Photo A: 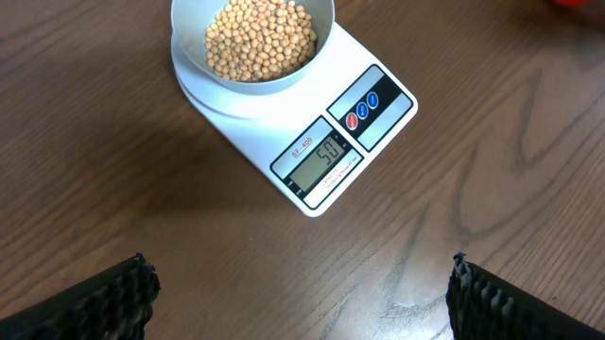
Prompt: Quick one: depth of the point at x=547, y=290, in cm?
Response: 27.8

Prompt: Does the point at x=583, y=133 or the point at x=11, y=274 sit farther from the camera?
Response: point at x=583, y=133

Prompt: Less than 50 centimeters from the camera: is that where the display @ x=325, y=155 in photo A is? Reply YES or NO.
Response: YES.

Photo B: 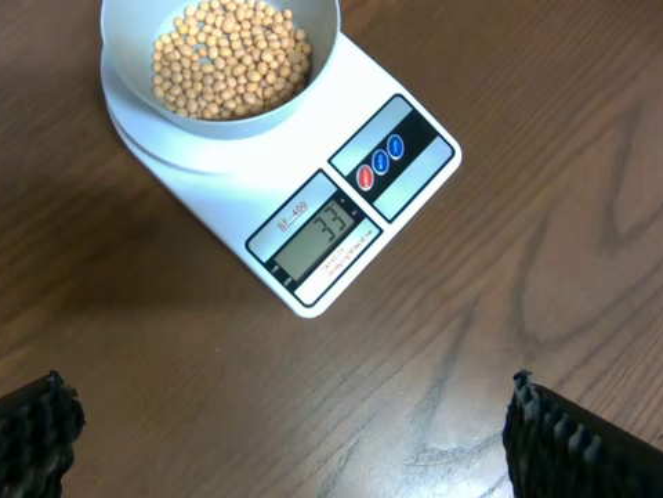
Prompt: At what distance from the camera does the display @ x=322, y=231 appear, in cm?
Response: 27.1

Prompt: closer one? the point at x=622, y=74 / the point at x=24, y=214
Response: point at x=24, y=214

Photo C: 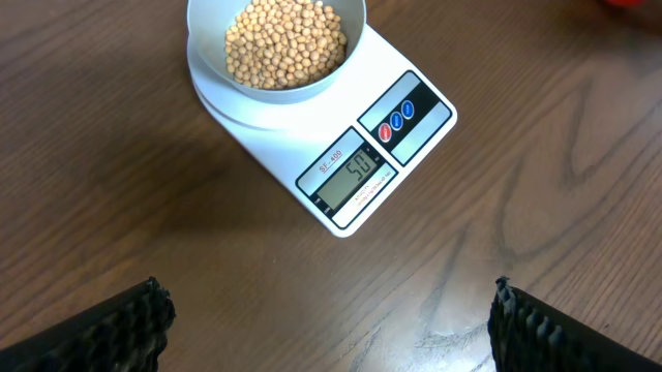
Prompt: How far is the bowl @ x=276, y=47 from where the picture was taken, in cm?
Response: 25.2

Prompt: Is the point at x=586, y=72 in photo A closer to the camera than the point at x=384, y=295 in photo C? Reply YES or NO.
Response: NO.

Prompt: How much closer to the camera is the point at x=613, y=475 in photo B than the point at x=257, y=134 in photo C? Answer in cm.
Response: 19.9

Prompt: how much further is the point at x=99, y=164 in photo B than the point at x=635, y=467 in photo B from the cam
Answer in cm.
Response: 21.5

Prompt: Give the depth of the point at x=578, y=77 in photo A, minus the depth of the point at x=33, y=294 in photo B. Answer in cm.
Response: 6.4

